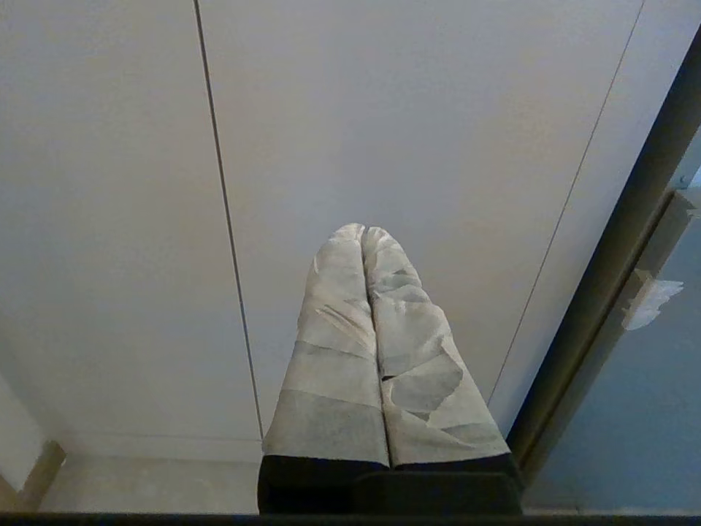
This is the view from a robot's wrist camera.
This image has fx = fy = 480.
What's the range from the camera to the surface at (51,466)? 48 inches.
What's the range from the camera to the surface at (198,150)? 27 inches.
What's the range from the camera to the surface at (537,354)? 39 inches.
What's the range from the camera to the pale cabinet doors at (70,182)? 28 inches.
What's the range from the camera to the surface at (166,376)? 41 inches.
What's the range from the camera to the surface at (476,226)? 30 inches.
